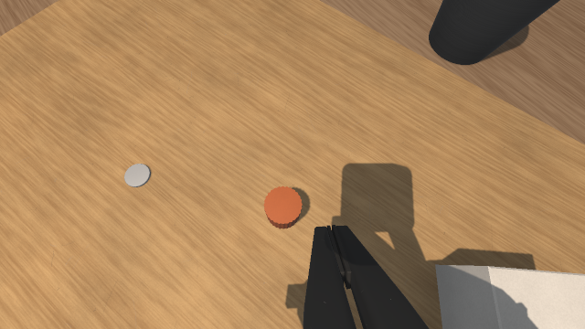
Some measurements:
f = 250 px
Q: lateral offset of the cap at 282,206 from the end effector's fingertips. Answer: left by 0.023 metres
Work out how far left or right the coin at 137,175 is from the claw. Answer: left by 0.133 metres
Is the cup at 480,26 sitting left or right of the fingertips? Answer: right
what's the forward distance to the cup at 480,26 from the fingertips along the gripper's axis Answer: approximately 0.113 metres
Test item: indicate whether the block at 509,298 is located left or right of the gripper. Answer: right
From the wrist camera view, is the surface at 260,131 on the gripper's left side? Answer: yes
